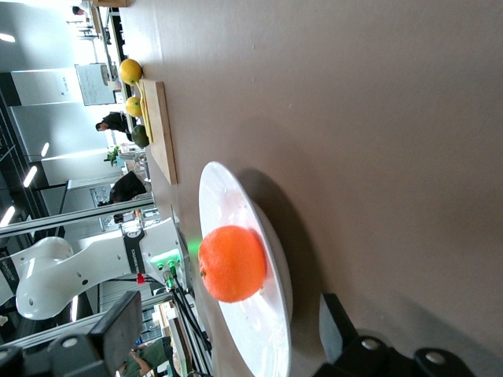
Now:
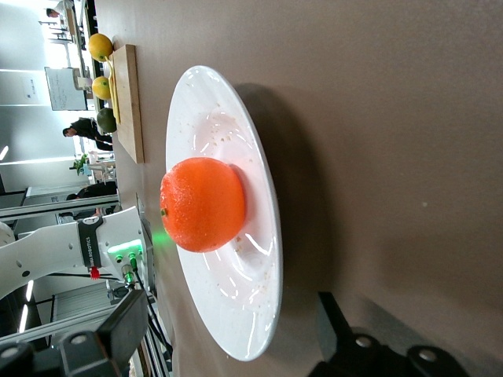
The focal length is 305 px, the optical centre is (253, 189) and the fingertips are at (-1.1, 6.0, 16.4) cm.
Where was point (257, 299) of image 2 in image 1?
[278, 339]
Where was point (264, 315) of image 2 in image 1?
[283, 354]
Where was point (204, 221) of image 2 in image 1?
[234, 281]
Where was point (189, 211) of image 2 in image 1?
[222, 274]
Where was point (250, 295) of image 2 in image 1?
[272, 334]
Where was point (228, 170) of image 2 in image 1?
[249, 236]
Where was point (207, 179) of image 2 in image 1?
[233, 247]
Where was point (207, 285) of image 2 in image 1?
[239, 316]
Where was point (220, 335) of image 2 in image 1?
[251, 362]
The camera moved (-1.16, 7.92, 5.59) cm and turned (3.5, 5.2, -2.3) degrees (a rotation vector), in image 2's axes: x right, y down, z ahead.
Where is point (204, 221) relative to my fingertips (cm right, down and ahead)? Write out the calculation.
Match in image 1: (234, 281)
Lens distortion: small
Corrected for the turn = (234, 281) rotated by (-3.5, -5.2, 2.3) degrees = (201, 301)
Disparity in y = 301 - 221 = 80 px
Pixels from centre = 301 - 189 = 112 px
Depth = (focal length × move down - pixels from centre × move ahead) / disparity = (305 × 7.92 - 112 × 5.59) / 80 = (2415.6 - 626.08) / 80 = 1789.52 / 80 = 22.4 cm
Right of the camera = (x - centre x) × depth / focal length = (204 - 253) × 22.4 / 305 = -3.6 cm
Down from the camera = (y - centre y) × depth / focal length = (221 - 189) × 22.4 / 305 = 2.4 cm
Offset = (right, down, depth) - fingertips = (-3.6, 2.4, 22.4) - (-1.1, 6.0, 16.4) = (-2.5, -3.6, 6.0) cm
If I closed now, would that point be between the fingertips? no
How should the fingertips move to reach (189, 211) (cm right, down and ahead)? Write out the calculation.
Match in image 1: (222, 274)
Lens distortion: small
Corrected for the turn = (222, 274) rotated by (-3.5, -5.2, 2.3) degrees = (189, 294)
Disparity in y = 294 - 211 = 83 px
Pixels from centre = 294 - 189 = 105 px
Depth = (focal length × move down - pixels from centre × move ahead) / disparity = (305 × 7.92 - 105 × 5.59) / 83 = (2415.6 - 586.95) / 83 = 1828.65 / 83 = 22.0 cm
Right of the camera = (x - centre x) × depth / focal length = (189 - 253) × 22.0 / 305 = -4.6 cm
Down from the camera = (y - centre y) × depth / focal length = (211 - 189) × 22.0 / 305 = 1.6 cm
Offset = (right, down, depth) - fingertips = (-4.6, 1.6, 22.0) - (-1.1, 6.0, 16.4) = (-3.5, -4.4, 5.6) cm
If I closed now, would that point be between the fingertips? no
